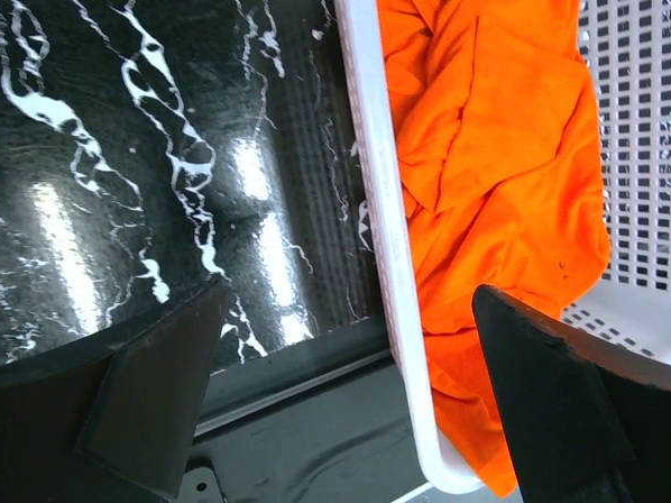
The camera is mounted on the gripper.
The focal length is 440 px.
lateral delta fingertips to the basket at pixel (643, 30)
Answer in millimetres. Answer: Maybe 203 mm right.
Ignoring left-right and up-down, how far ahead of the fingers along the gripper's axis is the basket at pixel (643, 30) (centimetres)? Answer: I'd say 22.8 cm.
